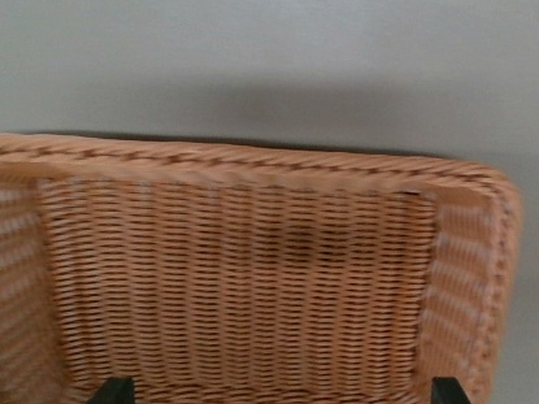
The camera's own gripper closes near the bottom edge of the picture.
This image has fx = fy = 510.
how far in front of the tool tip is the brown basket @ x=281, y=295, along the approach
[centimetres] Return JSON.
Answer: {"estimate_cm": 20.3}
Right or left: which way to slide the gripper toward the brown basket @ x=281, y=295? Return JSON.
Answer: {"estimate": "left"}
